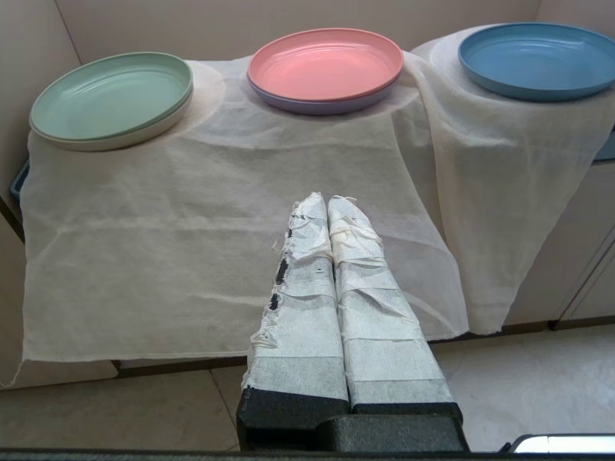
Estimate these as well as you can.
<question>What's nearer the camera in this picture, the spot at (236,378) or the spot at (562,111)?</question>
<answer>the spot at (562,111)</answer>
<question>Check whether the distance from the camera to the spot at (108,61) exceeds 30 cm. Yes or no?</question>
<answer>yes</answer>
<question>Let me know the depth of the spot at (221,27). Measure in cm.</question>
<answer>70.5 cm</answer>
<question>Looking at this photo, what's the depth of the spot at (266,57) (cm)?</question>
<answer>56.9 cm</answer>
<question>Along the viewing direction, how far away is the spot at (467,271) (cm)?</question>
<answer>59.2 cm</answer>
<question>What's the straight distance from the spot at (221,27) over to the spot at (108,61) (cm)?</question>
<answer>21.9 cm</answer>
